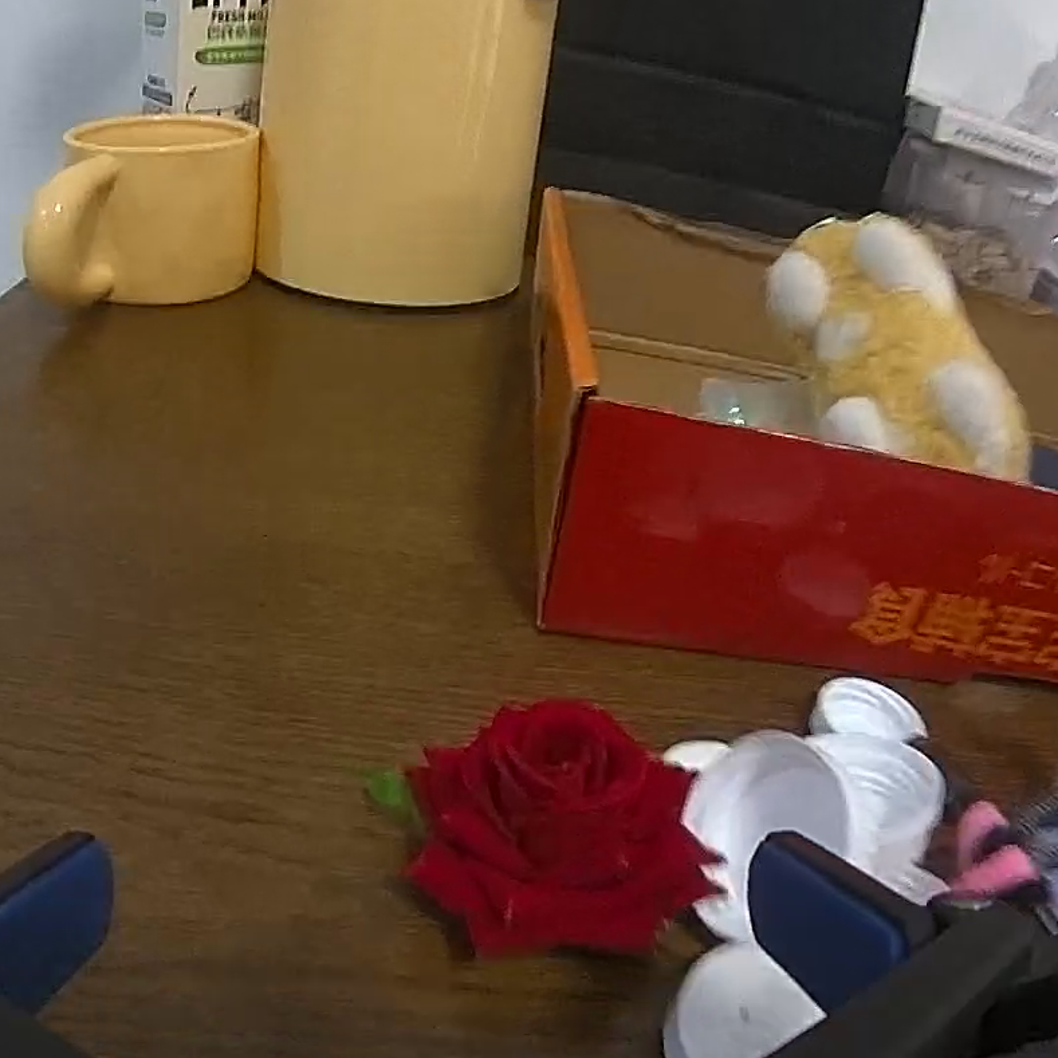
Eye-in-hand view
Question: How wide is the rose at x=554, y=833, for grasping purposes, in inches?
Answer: Around 1.9 inches

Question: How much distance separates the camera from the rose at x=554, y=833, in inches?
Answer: Around 6.9 inches

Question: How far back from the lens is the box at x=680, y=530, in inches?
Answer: Around 9.7 inches

